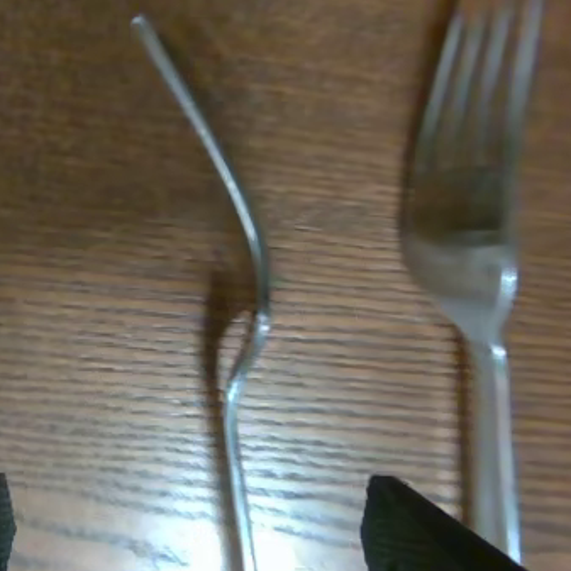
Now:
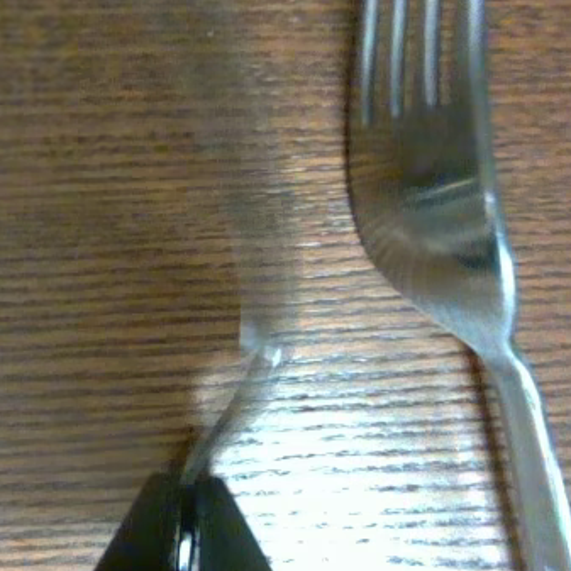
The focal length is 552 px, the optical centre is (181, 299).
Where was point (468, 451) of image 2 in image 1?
[444, 413]
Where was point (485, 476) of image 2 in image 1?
[453, 433]
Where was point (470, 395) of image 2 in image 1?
[454, 371]
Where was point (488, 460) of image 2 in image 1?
[458, 421]
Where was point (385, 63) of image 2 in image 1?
[437, 123]
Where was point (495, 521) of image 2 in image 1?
[454, 467]
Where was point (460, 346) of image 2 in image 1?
[456, 334]
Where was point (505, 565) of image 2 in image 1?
[455, 501]
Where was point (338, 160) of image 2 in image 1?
[391, 186]
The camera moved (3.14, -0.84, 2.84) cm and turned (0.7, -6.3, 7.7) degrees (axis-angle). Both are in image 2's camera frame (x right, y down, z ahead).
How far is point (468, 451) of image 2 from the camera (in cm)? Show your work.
Same point in image 1: (444, 413)
Lens distortion: small
With the camera's turn undone = (444, 413) rotated by (-0.7, 6.3, -7.7) degrees = (538, 385)
Shift in x = 538 - 468 = 70 px
Pixels from centre = 538 - 181 = 357 px
Depth = (focal length * move right - pixels from centre * move ahead) / shift = (552 * 3.14 - 357 * 2.84) / 70 = (1733.28 - 1013.88) / 70 = 719.4 / 70 = 10.3 cm
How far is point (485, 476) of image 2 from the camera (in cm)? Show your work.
Same point in image 1: (453, 433)
Lens distortion: small
With the camera's turn undone = (453, 433) rotated by (-0.7, 6.3, -7.7) degrees = (551, 405)
Shift in y = 405 - 476 = -71 px
Pixels from centre = 405 - 299 = 106 px
Depth = (focal length * move down - pixels from centre * move ahead) / shift = (552 * (-0.84) - 106 * 2.84) / (-71) = (-463.68 - 301.04) / (-71) = -764.72 / (-71) = 10.8 cm
